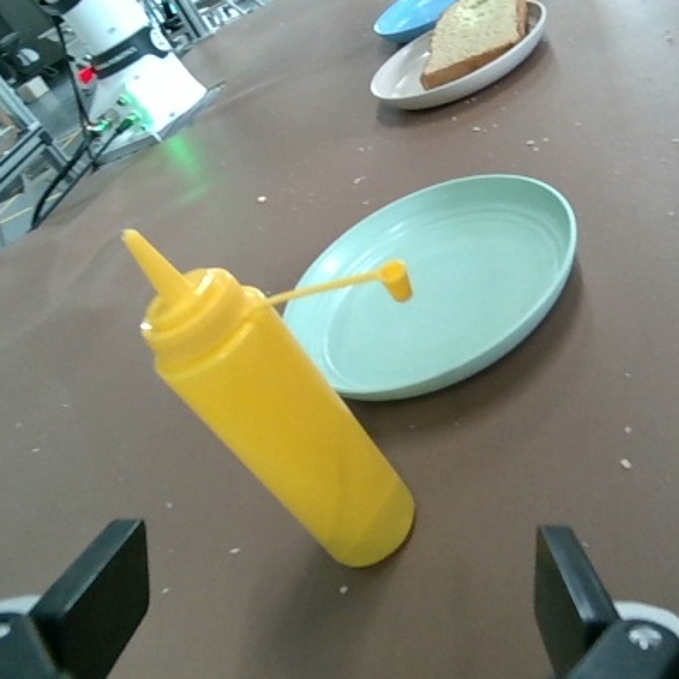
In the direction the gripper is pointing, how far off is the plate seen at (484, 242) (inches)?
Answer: approx. 11.3in
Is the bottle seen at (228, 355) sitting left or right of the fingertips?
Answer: left
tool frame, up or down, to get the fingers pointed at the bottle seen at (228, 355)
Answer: up
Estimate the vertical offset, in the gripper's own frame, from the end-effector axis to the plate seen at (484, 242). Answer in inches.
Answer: 2.5in up
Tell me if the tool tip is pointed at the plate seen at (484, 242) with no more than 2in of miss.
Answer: no
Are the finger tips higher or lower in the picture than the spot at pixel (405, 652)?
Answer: higher
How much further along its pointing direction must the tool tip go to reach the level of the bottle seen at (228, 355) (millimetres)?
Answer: approx. 67mm
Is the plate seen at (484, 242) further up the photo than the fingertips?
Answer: yes
